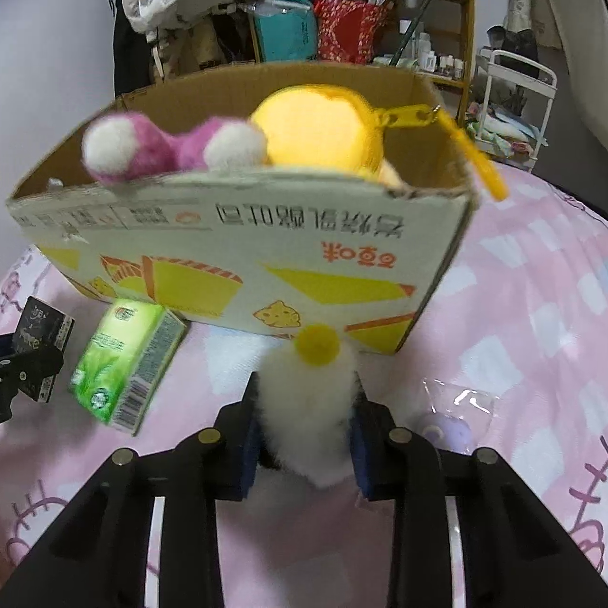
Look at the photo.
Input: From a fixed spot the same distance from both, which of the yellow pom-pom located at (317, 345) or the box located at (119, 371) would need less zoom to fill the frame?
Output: the box
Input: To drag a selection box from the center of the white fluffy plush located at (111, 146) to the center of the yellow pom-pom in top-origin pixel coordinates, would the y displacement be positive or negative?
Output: positive
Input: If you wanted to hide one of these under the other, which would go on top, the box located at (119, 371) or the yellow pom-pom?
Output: the box
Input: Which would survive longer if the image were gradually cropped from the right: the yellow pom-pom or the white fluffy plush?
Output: the white fluffy plush
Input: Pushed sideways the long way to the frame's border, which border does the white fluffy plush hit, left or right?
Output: right
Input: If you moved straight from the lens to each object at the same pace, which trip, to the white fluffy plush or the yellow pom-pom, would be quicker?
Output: the white fluffy plush
